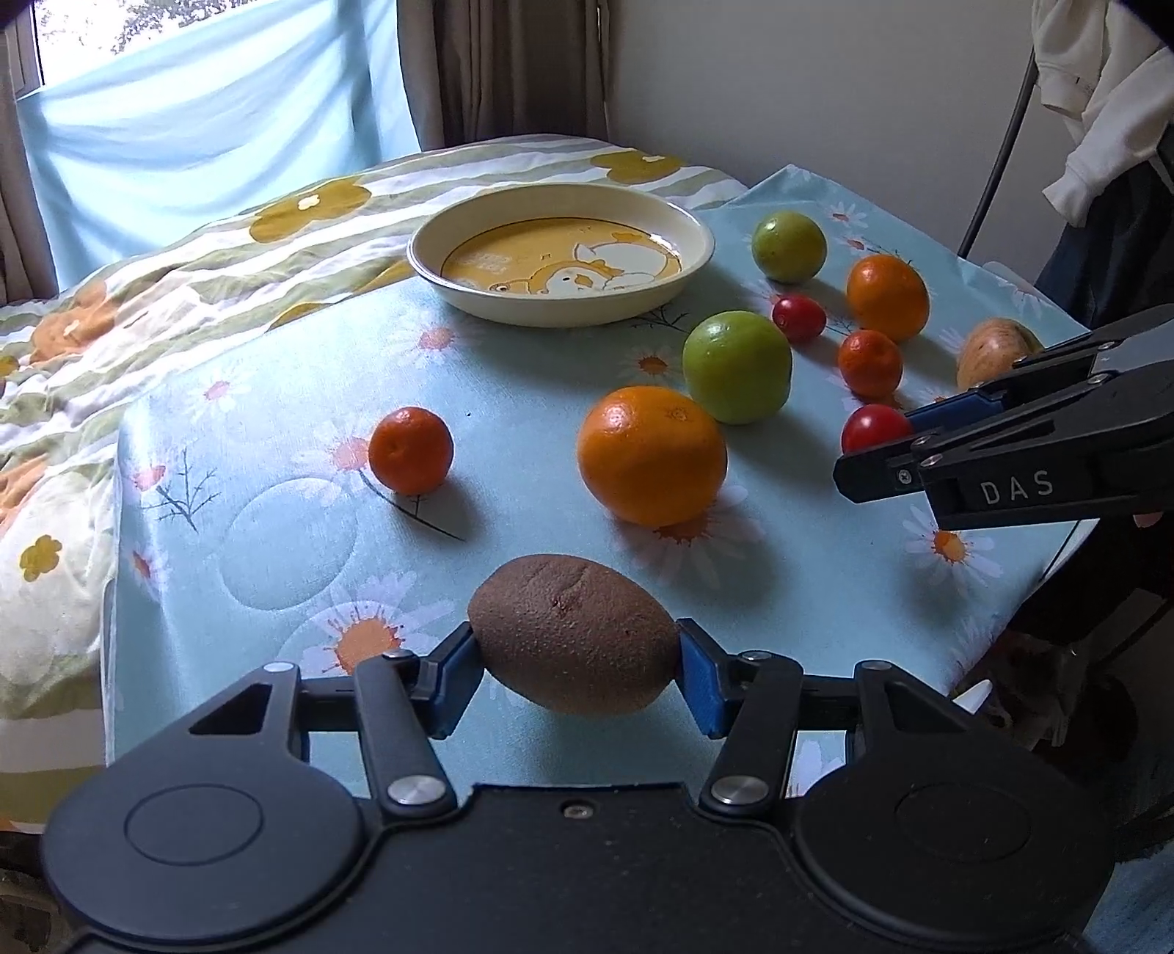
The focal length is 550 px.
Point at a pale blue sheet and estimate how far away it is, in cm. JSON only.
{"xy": [271, 97], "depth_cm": 98.2}
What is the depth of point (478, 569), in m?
0.21
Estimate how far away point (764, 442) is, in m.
0.25
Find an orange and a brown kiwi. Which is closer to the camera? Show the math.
Orange: pixel (650, 452), depth ≈ 19.1 cm
Brown kiwi: pixel (569, 630), depth ≈ 12.8 cm
Depths: 12.8 < 19.1
Closer to the camera: brown kiwi
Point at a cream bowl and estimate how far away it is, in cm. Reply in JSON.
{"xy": [577, 303], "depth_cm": 27.0}
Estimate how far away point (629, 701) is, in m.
0.13
